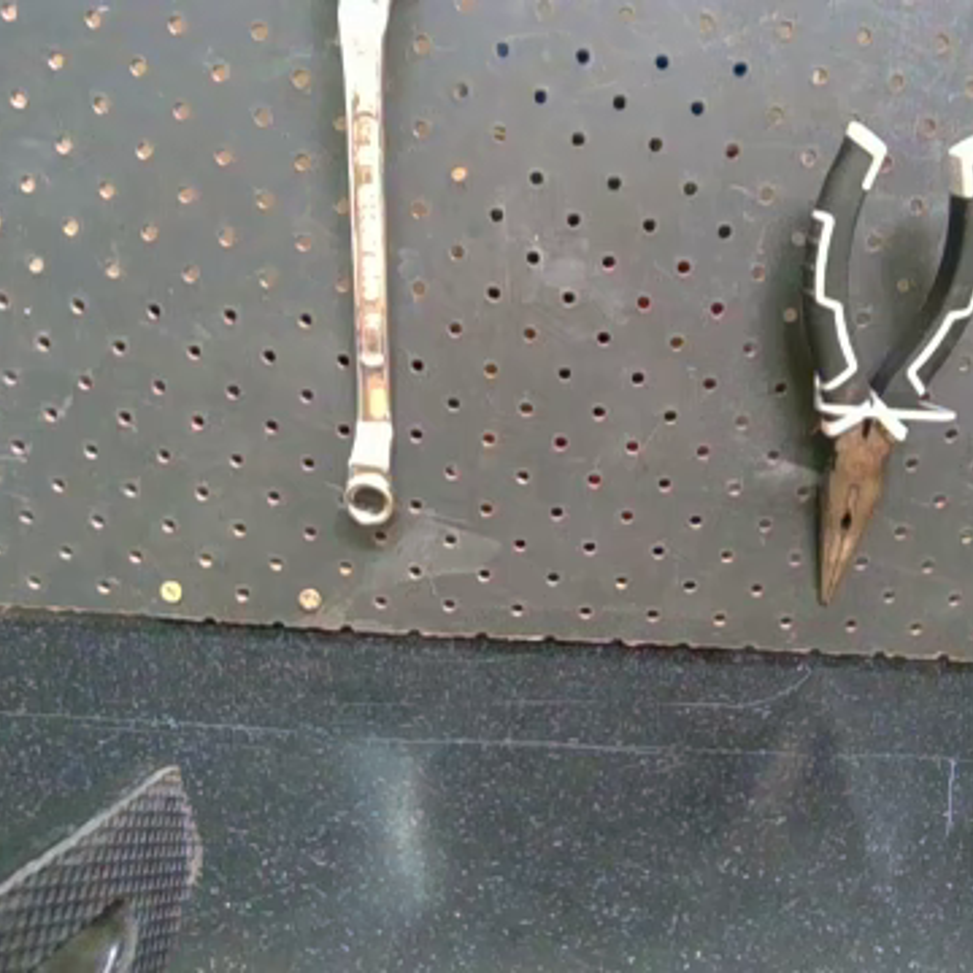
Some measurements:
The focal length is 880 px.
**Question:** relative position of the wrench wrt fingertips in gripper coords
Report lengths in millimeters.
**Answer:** Head 88 mm left, 44 mm up and 219 mm forward.

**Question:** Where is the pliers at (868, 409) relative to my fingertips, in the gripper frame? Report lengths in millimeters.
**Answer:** The TCP reaches the pliers at (868, 409) after a tool-frame translation of 75 mm right, 30 mm down and 200 mm forward.

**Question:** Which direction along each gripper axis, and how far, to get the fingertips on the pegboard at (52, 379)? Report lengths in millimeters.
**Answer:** Using the gripper's own axes, the move from the fingertips to the pegboard at (52, 379) is 204 mm left, 27 mm down and 206 mm forward.

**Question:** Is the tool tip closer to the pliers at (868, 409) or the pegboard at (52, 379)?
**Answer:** It's the pliers.

